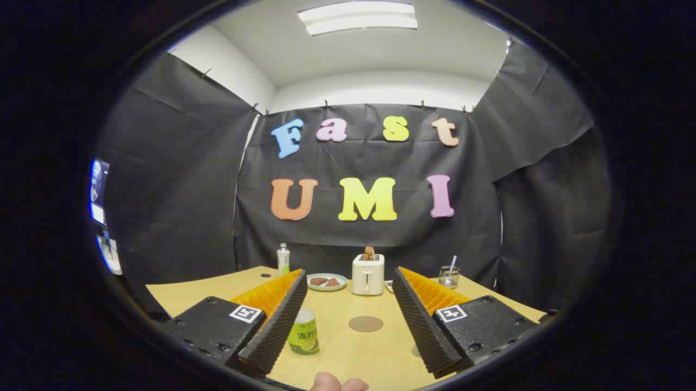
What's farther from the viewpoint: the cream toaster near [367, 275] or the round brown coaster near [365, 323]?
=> cream toaster
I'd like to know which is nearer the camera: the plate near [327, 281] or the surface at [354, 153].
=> plate near [327, 281]
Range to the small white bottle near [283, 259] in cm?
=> 70.3
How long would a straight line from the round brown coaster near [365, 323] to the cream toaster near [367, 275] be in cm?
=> 24.0
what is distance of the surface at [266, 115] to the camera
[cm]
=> 119.9
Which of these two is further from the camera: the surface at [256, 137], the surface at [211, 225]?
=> surface at [256, 137]
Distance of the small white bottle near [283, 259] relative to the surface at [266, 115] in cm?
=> 130.5
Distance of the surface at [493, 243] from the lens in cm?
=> 80.4
